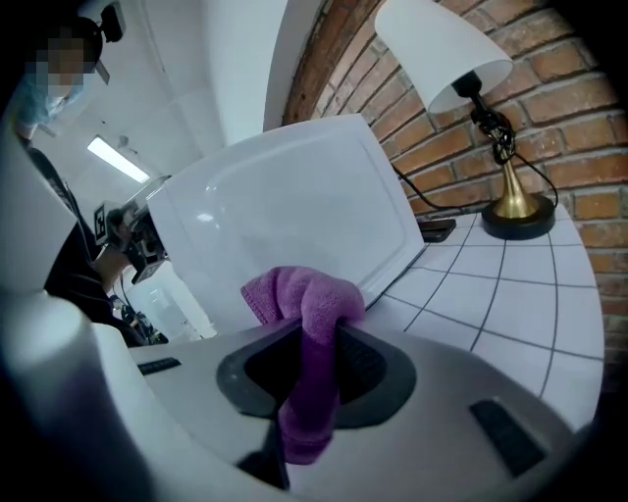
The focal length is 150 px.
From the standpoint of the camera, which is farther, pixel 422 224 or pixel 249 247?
pixel 422 224

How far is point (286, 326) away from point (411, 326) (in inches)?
5.19

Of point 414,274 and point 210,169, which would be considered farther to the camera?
point 414,274

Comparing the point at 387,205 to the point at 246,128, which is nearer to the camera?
the point at 387,205

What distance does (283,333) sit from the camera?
0.079 meters

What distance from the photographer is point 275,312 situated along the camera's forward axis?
10.5cm

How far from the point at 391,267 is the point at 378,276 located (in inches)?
1.02

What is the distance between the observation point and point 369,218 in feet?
0.578

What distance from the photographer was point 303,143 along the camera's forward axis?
0.147 meters

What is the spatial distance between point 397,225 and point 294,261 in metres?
0.152

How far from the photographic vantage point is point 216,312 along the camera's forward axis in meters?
0.115

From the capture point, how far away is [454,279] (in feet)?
0.474

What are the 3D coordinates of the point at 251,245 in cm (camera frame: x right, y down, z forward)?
(-6.2, 0.0, 12.9)

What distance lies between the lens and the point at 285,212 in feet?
0.458

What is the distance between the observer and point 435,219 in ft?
1.140

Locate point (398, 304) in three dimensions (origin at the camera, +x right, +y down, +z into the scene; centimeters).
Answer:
(10.3, 7.6, 17.0)

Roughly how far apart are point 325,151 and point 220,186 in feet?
0.392
